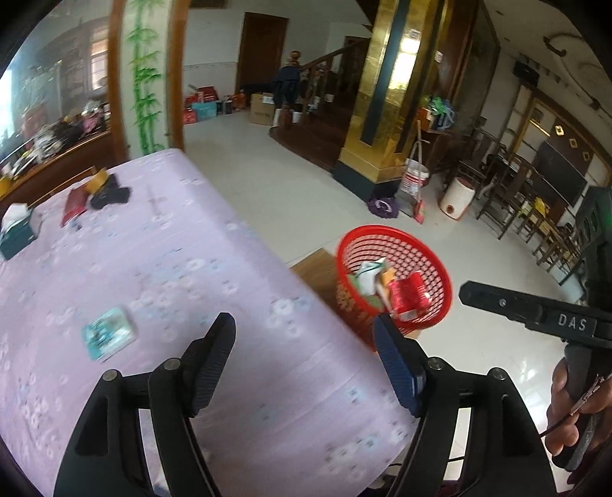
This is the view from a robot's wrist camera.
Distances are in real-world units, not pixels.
What is the distance between point 329,137 and point 301,172, measured point to point? Roughly is fine. Answer: Around 0.7 m.
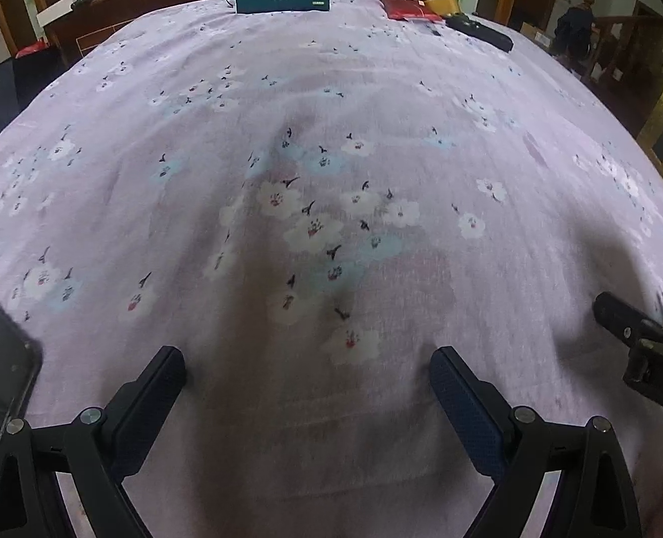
What is the distance between point 461,132 and point 189,314, measured point to point? Roughly is fine. Answer: Around 0.2 m.
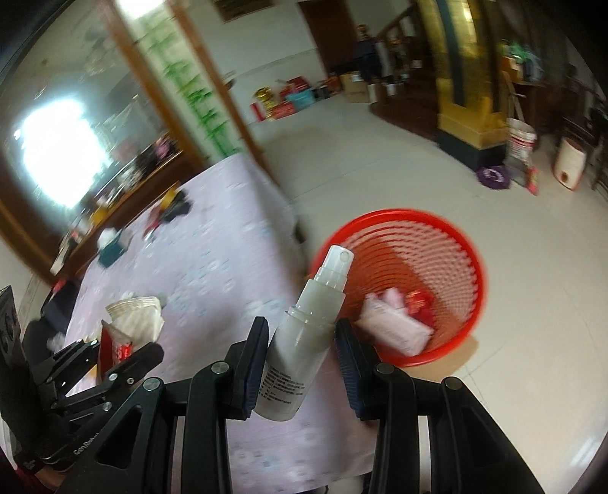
What is the distance between the red wrapper near 420,300 and the white spray bottle near 304,334, measured point to point? Roughly is fine. Answer: Around 0.3 m.
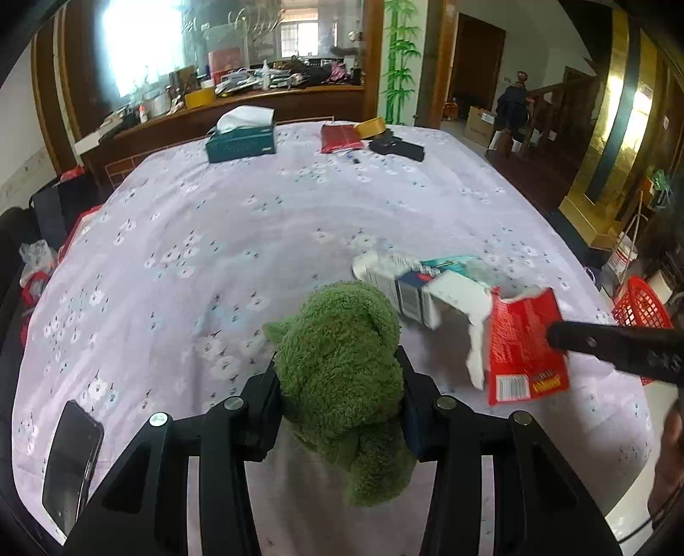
What is the distance between point 139,173 and the lilac flowered tablecloth near 266,223, measured point to point? Roughly is fine. Answer: Around 0.5 m.
